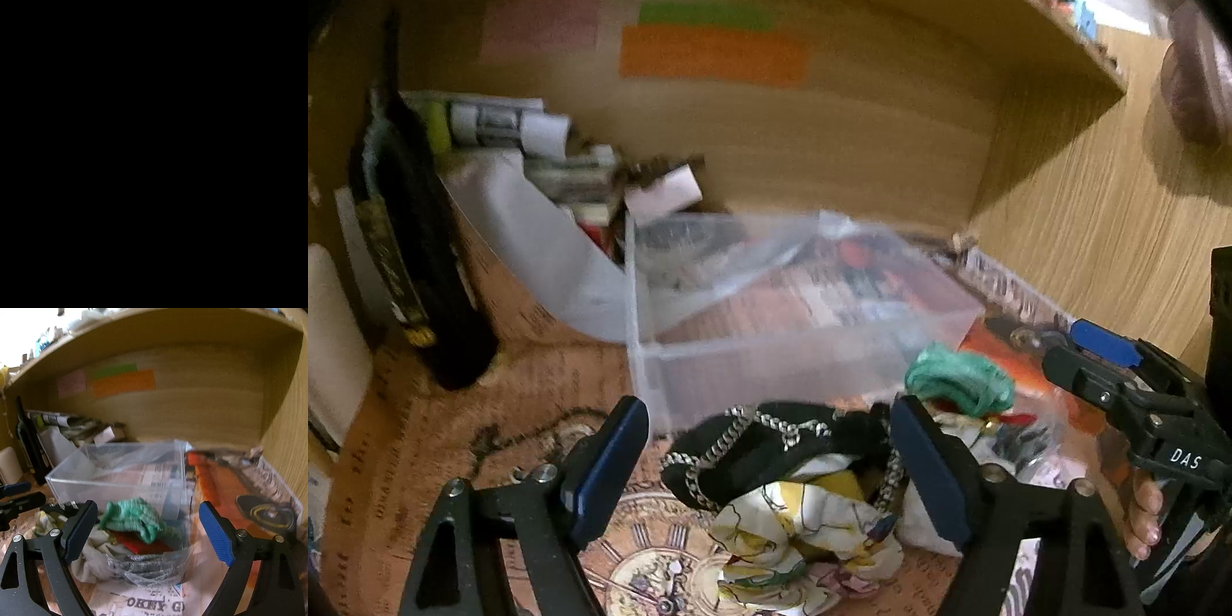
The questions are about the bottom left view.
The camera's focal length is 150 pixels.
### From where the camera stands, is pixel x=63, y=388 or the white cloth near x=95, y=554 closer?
The white cloth near x=95, y=554

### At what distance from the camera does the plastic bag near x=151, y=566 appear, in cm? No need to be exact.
Roughly 11cm

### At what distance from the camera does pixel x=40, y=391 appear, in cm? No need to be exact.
Roughly 42cm

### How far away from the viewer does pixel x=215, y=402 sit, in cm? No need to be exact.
Roughly 35cm

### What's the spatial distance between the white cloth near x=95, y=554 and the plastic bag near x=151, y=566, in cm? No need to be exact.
Roughly 6cm

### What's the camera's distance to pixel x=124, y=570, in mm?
Roughly 112mm

